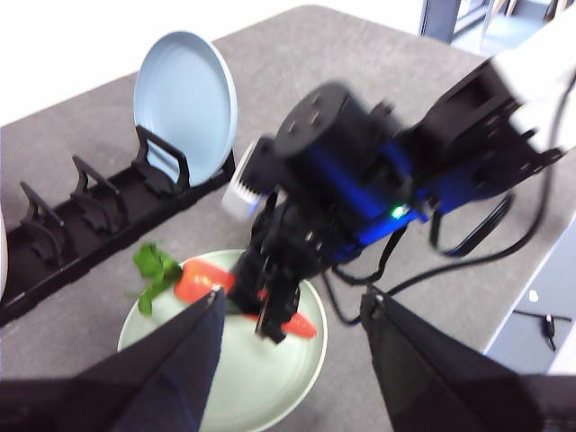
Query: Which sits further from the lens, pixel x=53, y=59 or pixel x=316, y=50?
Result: pixel x=316, y=50
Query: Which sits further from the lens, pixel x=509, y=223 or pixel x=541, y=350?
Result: pixel x=541, y=350
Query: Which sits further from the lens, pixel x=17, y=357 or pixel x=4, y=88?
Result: pixel x=4, y=88
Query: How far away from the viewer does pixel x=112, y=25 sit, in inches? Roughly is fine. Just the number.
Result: 30
